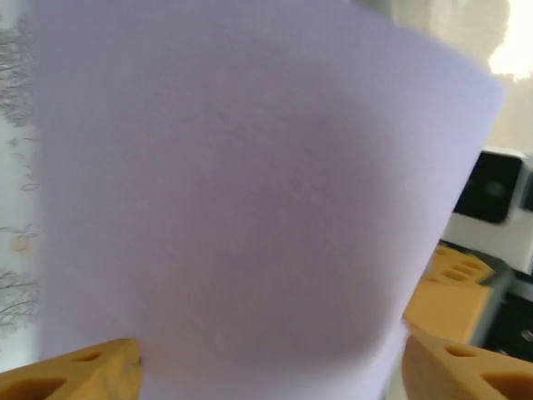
Input: how far do I still have to push forward to be even with the paper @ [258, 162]
(Unit: inches)
Output: That'd be 1.0 inches.
Input: In tool terms, how much left/right and up/down until the tool tip points at the paper? (Unit: inches)
Output: It needs 0.1 inches to the left and 1.7 inches up.
